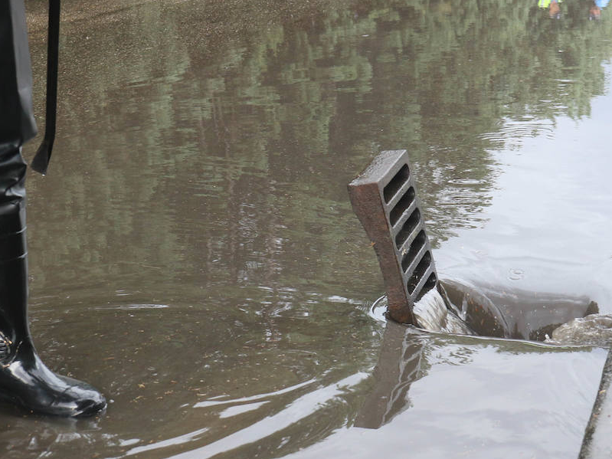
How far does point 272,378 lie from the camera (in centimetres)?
263

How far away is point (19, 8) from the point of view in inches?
90.7

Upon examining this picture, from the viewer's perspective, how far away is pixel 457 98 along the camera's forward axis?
566cm

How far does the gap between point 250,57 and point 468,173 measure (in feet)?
9.15

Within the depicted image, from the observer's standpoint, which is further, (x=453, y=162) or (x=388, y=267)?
(x=453, y=162)

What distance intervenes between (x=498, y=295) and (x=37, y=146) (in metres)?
2.46

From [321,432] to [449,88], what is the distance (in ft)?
12.4

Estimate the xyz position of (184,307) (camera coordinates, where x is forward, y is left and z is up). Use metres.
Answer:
(3.07, 0.34, -0.22)

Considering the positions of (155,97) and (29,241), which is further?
(155,97)

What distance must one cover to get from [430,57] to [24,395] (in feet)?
15.7

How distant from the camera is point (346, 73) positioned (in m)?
6.33

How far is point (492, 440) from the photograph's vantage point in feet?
7.74

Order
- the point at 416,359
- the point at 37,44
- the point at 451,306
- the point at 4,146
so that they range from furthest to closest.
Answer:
1. the point at 37,44
2. the point at 451,306
3. the point at 416,359
4. the point at 4,146

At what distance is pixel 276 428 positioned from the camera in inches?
94.3

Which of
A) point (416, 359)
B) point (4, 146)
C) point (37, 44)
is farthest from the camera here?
point (37, 44)

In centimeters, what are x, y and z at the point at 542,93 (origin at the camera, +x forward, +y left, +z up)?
(575, -121, 70)

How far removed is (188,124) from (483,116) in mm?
1401

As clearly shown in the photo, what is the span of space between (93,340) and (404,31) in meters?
5.36

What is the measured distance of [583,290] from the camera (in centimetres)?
342

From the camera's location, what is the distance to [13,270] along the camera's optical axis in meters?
2.38

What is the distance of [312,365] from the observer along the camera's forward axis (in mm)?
2707

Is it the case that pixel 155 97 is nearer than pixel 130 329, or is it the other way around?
pixel 130 329

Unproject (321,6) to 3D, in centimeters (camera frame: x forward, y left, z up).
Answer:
(907, -13, 183)
